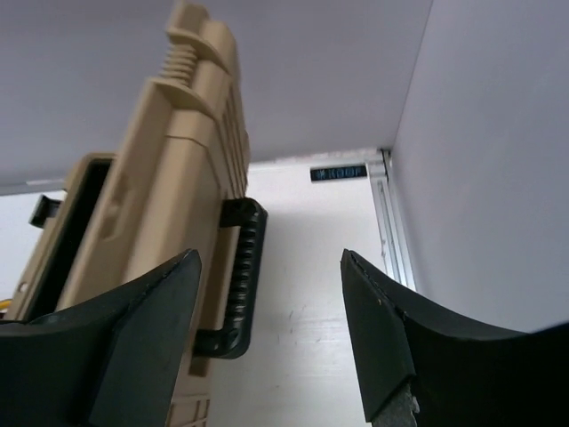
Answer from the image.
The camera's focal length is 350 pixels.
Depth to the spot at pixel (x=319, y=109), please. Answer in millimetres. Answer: 594mm
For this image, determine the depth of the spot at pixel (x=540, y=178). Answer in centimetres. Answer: 25.7cm
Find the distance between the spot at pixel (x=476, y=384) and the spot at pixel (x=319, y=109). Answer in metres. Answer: 0.582m
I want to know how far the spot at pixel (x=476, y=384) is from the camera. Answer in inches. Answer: 2.1in
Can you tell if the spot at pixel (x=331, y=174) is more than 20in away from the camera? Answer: Yes
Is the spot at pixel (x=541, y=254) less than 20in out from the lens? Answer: Yes
